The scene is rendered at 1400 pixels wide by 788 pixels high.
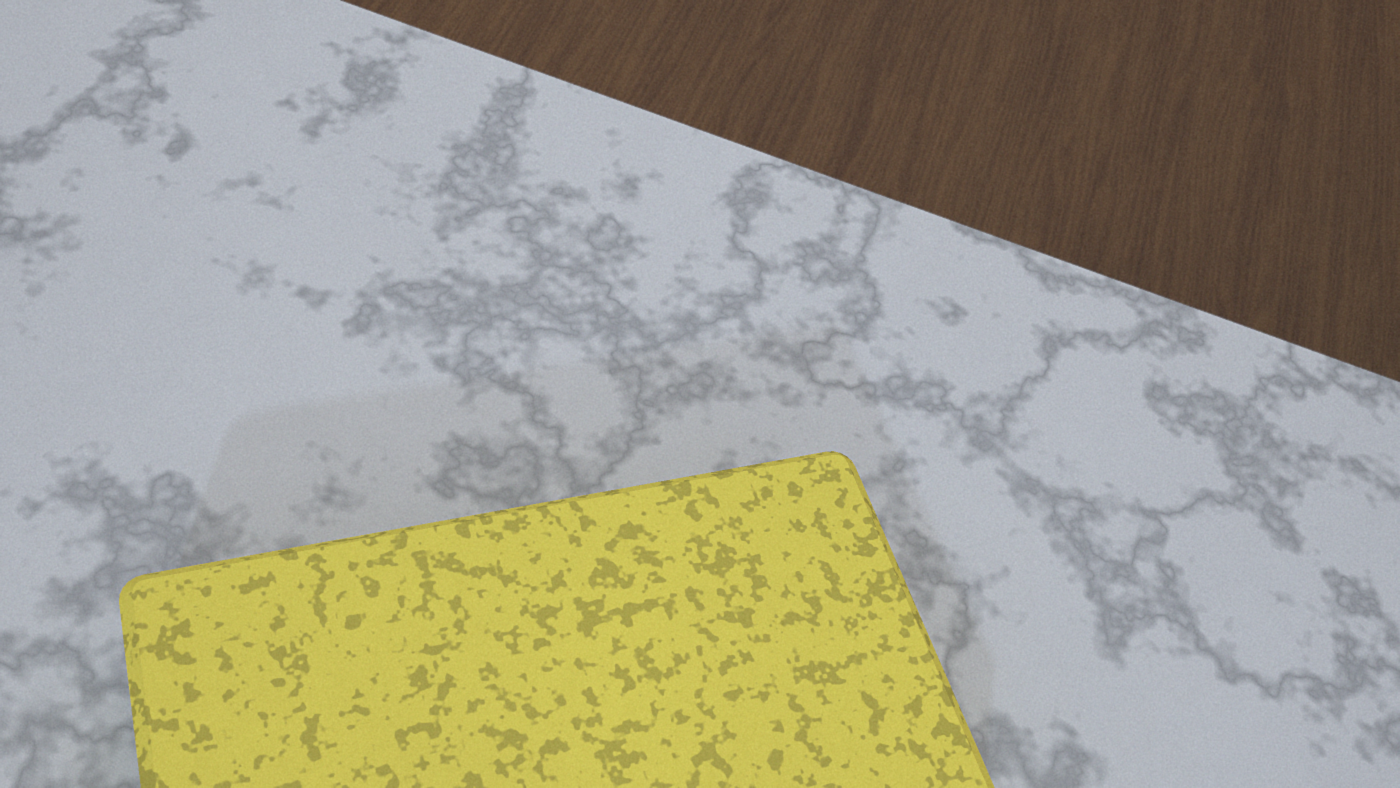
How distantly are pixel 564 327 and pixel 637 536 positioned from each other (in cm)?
6.5

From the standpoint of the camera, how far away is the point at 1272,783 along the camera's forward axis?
9.72 inches

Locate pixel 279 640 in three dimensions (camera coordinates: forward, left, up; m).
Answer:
(0.205, 0.057, -0.034)

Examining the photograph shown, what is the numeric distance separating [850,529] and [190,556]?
104 millimetres

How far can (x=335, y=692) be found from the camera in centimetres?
20.2

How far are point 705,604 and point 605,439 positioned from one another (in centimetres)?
5.3

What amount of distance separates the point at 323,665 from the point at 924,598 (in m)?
0.104

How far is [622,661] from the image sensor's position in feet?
0.694

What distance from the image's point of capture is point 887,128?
144.4cm

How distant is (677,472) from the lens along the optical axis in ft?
0.862

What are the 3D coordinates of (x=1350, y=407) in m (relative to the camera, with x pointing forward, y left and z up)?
(0.300, -0.130, -0.003)

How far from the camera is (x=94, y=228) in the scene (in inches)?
10.71

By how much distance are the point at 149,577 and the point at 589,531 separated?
0.202 ft

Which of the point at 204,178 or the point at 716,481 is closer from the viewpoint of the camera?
the point at 716,481

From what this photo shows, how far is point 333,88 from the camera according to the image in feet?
0.994

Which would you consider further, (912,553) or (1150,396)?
(1150,396)

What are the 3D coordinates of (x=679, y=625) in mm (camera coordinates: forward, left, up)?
(216, 3, -33)

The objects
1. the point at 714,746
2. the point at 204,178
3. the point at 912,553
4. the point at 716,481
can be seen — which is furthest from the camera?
the point at 204,178

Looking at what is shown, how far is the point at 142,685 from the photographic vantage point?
0.649ft

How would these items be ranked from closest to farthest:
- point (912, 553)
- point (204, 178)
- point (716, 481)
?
point (716, 481) < point (912, 553) < point (204, 178)

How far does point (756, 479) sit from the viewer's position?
0.766ft

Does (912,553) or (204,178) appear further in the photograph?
(204,178)

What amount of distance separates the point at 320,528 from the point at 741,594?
7.2cm
